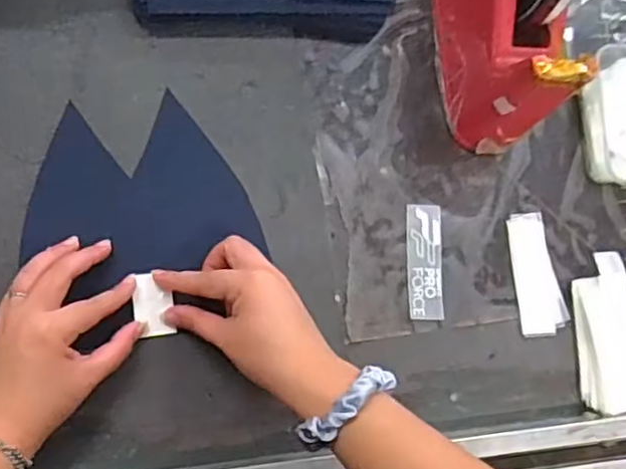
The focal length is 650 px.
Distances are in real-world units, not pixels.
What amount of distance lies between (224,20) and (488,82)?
21.5cm

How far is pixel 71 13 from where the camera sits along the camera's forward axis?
513 mm

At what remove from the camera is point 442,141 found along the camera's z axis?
1.936ft

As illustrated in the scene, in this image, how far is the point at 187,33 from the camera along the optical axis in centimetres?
52.9

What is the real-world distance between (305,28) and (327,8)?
0.074 feet

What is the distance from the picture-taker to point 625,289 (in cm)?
59.7

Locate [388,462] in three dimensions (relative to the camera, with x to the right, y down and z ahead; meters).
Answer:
(0.043, 0.134, 0.386)

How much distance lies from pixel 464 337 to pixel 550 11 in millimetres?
255

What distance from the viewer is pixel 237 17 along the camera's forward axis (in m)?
0.539

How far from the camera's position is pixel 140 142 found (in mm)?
510

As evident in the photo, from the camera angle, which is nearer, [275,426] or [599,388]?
[275,426]

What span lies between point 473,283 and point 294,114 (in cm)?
20.4

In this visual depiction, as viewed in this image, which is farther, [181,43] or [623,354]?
[623,354]

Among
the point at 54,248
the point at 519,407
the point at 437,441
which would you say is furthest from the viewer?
the point at 519,407

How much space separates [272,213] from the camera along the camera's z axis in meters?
0.532

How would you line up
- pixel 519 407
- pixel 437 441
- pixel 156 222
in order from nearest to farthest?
pixel 437 441 < pixel 156 222 < pixel 519 407

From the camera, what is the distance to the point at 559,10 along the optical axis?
0.530m

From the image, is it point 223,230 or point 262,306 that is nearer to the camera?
point 262,306

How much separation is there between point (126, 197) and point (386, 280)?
0.730ft

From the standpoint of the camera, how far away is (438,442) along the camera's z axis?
407 mm

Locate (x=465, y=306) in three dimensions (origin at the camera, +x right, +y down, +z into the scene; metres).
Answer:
(0.122, 0.061, 0.568)

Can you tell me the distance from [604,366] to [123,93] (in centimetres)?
45.2

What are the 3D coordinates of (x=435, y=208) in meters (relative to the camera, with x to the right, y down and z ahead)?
(0.097, -0.020, 0.571)
